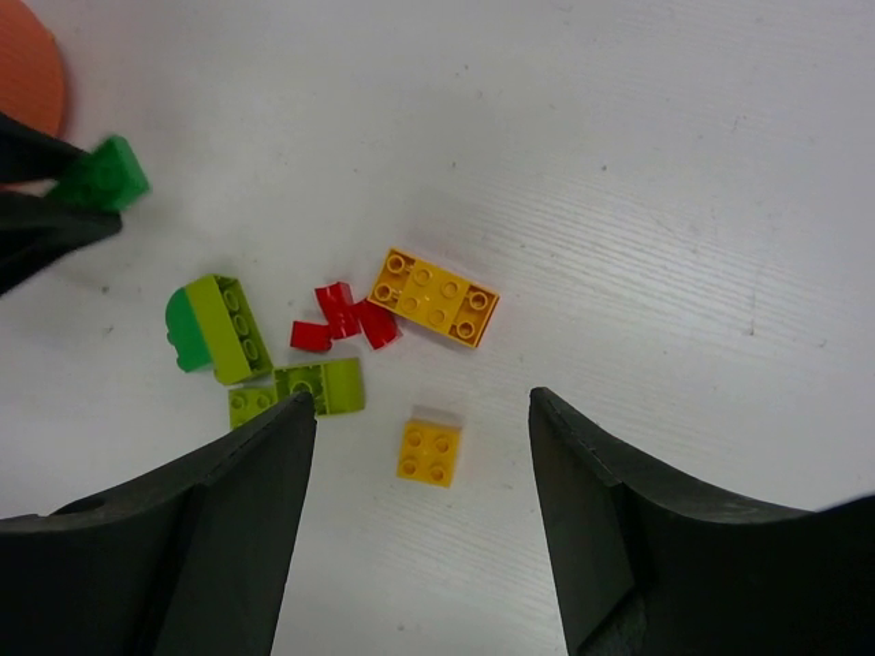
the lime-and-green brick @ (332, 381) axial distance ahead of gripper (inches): 4
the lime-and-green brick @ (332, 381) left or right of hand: left
